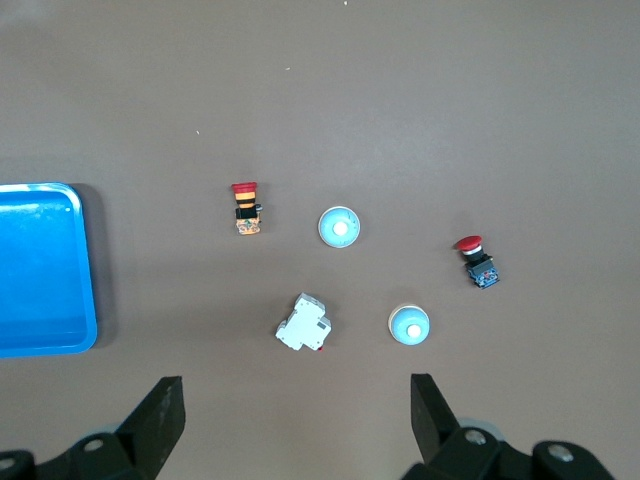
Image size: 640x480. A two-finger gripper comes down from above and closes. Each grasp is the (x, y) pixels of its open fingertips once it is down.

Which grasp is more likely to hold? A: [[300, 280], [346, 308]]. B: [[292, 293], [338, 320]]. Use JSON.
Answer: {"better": "B", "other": "slips"}

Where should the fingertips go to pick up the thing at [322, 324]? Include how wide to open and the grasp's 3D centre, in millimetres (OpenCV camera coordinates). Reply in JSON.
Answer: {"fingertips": [[276, 319], [332, 323]], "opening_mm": 90, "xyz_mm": [-28, 128, 619]}

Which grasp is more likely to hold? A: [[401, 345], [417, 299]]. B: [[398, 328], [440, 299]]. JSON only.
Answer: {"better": "A", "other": "finger_hits_object"}

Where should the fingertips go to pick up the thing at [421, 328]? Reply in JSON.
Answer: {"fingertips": [[386, 336], [428, 307]]}

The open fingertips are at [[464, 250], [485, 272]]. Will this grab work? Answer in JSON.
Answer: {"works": false, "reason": "too_narrow"}

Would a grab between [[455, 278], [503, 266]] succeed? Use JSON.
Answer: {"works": true}

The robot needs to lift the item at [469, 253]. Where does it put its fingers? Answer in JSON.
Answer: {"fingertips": [[458, 268], [492, 253]]}

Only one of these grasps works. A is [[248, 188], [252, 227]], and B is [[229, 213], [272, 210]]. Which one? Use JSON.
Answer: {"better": "B", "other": "too_narrow"}

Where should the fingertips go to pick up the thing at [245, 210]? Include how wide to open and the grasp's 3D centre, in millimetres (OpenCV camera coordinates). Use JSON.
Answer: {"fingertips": [[231, 209], [269, 205]], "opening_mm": 59, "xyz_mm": [-110, -52, 597]}

